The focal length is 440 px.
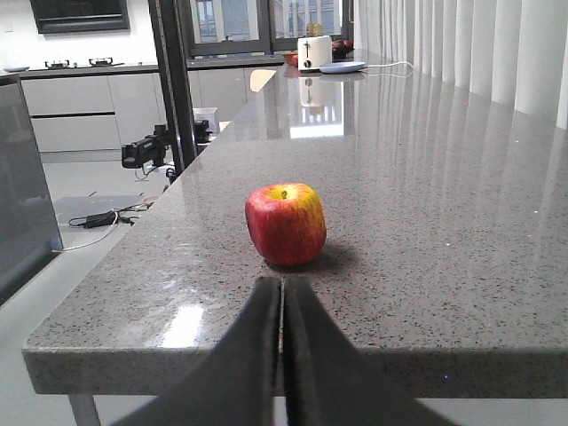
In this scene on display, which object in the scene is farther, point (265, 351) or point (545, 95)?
point (545, 95)

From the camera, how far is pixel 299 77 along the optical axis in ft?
6.583

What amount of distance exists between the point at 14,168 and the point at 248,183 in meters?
1.865

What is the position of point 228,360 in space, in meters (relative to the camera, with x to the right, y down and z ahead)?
(-0.010, 0.029, 0.077)

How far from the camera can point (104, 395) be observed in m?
0.305

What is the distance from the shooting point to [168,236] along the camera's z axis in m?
0.465

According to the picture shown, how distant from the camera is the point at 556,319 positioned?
29.7 cm

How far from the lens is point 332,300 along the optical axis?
0.332m

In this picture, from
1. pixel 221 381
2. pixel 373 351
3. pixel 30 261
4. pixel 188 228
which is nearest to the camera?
pixel 221 381

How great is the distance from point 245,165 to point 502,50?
74.1cm

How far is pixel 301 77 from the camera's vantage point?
6.560 feet

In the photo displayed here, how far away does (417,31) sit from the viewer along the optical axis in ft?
6.215

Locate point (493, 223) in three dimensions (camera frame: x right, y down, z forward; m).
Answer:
(0.212, 0.025, 0.446)

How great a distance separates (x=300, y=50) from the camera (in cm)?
216.3

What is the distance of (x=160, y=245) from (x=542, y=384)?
0.341 meters

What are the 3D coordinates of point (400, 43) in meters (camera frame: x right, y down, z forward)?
(0.610, -0.802, 2.284)

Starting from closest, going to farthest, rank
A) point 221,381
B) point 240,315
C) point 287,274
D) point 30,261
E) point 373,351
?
point 221,381 → point 240,315 → point 373,351 → point 287,274 → point 30,261

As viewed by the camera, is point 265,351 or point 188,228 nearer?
point 265,351

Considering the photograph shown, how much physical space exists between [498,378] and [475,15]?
3.791 ft

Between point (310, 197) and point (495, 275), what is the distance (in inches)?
6.33

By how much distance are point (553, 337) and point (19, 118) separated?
234.6 cm

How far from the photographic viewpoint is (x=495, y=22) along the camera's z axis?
1.065 metres

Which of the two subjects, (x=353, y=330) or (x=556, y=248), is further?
(x=556, y=248)
